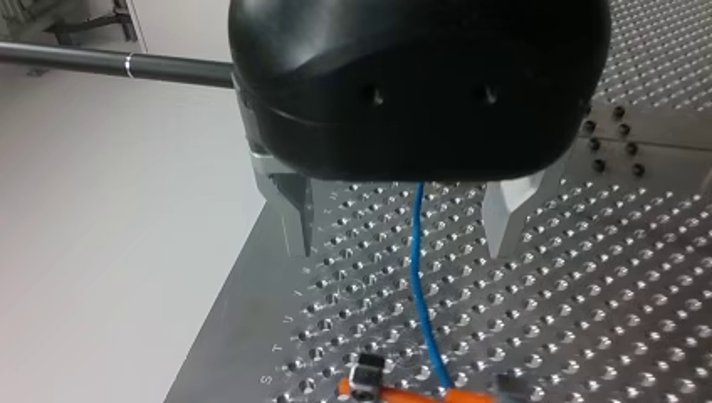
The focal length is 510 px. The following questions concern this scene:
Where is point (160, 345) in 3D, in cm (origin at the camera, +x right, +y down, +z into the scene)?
(-42.3, 28.1, 108.4)

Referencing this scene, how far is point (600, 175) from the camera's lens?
1.359 feet

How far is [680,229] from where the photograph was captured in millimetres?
370

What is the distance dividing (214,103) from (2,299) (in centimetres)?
91.8

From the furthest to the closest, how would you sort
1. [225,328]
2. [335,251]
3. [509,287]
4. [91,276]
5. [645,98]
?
[91,276] > [645,98] > [335,251] > [509,287] > [225,328]

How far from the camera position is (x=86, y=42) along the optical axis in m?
2.087

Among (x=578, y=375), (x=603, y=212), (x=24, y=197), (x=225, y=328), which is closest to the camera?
(x=578, y=375)

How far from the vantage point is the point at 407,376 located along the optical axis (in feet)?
0.921

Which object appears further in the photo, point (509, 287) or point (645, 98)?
point (645, 98)

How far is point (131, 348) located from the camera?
107.8 centimetres

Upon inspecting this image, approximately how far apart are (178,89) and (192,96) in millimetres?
74

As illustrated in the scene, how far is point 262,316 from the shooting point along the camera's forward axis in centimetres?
31.2

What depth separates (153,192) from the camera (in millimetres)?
1462

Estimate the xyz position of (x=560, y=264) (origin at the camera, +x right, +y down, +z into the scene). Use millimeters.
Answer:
(135, 35, 347)

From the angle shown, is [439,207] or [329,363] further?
[439,207]

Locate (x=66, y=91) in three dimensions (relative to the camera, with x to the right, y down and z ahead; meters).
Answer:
(-1.068, -0.440, 1.863)

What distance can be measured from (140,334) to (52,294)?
0.853ft

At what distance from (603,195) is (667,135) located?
0.117m

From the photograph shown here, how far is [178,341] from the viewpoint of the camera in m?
1.092

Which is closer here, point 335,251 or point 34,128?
point 335,251

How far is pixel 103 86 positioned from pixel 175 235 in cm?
88.6

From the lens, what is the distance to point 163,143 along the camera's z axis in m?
1.632

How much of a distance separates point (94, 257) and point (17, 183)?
44.3cm
